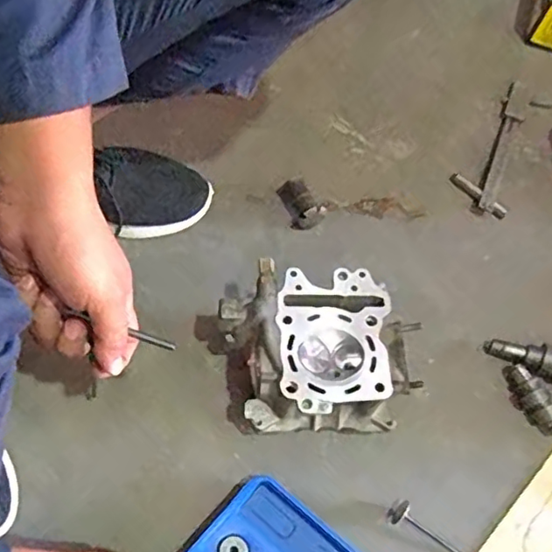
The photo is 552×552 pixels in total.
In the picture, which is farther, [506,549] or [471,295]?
[471,295]

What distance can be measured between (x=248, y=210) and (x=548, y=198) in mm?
359

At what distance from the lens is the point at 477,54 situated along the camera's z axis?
35.13 inches

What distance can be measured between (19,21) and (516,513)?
547mm

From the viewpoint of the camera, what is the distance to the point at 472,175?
29.52 inches

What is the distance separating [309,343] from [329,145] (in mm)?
334

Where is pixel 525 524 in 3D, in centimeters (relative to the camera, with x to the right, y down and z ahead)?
(22.8, 22.9, 53.0)

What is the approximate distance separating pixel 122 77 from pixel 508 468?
0.473 m

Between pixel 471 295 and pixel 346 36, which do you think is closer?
pixel 471 295

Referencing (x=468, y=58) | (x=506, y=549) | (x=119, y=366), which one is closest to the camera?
(x=119, y=366)

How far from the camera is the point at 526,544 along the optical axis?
0.522 meters

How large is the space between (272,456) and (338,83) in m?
0.498

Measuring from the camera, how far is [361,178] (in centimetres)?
73.8

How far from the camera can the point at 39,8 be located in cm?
34.8

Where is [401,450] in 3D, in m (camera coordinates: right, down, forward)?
(0.120, 0.169, 0.555)

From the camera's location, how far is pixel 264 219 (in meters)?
0.691

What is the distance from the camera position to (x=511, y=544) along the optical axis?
519 millimetres

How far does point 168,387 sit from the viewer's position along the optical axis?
0.567m

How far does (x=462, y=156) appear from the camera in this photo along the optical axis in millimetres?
763

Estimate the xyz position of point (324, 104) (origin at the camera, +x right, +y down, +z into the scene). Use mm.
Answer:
(59, -210, 792)

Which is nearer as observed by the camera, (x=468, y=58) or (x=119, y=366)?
(x=119, y=366)

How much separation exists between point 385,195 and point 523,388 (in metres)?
0.270

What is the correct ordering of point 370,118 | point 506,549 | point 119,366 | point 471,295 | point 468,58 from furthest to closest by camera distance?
point 468,58 > point 370,118 > point 471,295 > point 506,549 > point 119,366
